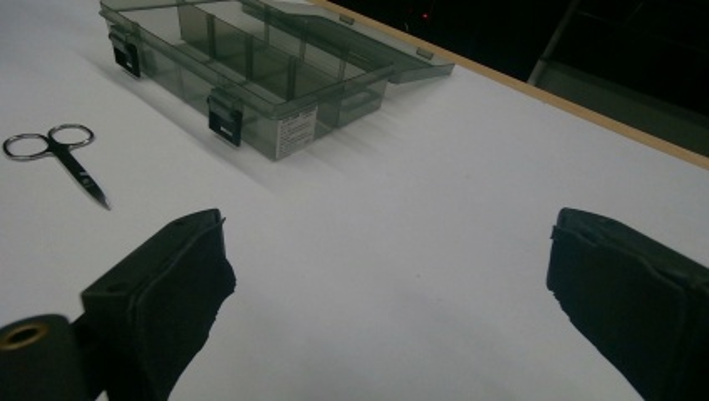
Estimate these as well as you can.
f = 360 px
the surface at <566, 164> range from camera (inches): 12.1
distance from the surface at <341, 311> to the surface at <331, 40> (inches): 9.7
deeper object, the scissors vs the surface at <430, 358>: scissors
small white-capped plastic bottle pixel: Not visible
